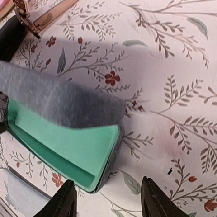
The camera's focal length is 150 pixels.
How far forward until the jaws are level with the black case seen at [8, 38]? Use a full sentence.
Along where the gripper points, the separation between its tips and the black case seen at [8, 38] is 5.9 inches.
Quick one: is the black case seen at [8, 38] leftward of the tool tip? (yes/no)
yes
